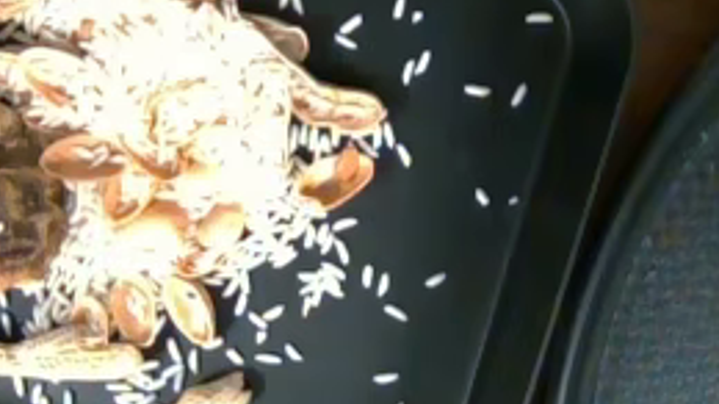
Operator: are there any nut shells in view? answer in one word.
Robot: yes
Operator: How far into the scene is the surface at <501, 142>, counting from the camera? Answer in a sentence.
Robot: The surface at <501, 142> has a depth from the camera of 23.1 centimetres.
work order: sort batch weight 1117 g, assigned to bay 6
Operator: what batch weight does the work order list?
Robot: the work order lists a batch weight of 1117 g.
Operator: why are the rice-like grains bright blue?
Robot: they're white, not blue
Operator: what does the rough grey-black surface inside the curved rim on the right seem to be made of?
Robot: woven fabric or mesh
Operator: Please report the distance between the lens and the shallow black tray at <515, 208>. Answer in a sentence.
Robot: Judging by eye, the shallow black tray at <515, 208> is 23.2 centimetres from the camera.
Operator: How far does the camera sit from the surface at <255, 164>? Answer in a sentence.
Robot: Looking through the camera, the surface at <255, 164> is about 23.4 centimetres away.
